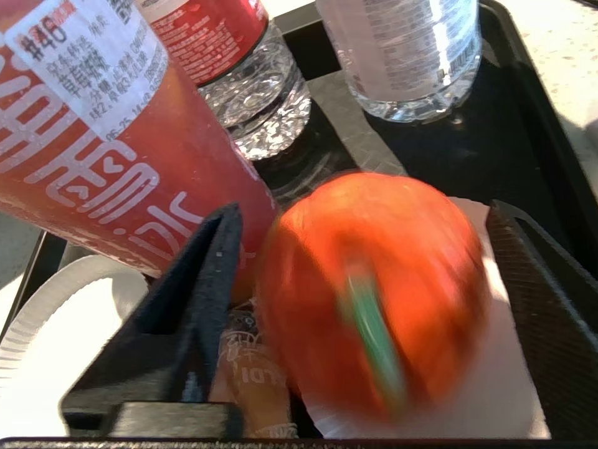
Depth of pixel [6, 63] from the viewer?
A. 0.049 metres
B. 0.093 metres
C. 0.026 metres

B. 0.093 metres

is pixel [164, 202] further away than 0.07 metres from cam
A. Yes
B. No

A. Yes

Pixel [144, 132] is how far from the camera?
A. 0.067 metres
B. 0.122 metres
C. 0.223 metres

B. 0.122 metres

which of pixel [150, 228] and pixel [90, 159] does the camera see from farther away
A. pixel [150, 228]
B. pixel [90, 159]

A. pixel [150, 228]

